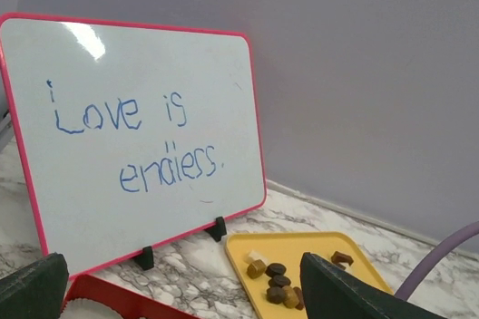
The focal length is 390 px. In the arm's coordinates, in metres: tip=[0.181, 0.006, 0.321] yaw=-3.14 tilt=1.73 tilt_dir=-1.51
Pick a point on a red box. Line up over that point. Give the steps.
Red box: at (134, 306)
Spot straight below the gripper: below the picture
Offset right in the picture ~ 0.032 m
Offset up in the picture ~ 0.177 m
Picture right, in the arm's axes = (cos(yaw), sin(yaw)) = (cos(-3.14), sin(-3.14)) = (-1.000, -0.002)
Picture up, in the arm's axes = (-sin(yaw), cos(yaw)) = (0.002, -1.000)
Move = offset right * picture right + offset up * picture up = 0.032 * (-1.000, -0.002) + 0.177 * (0.002, -1.000) = (-0.032, -0.177) m
Target = tip + move = (0.181, 0.006) + (-0.032, -0.177) = (0.149, -0.171) m
Length of the move = sqrt((-0.032)**2 + (-0.177)**2) = 0.180 m
Lined up already (within 0.02 m)? 0.180 >= 0.02, so no
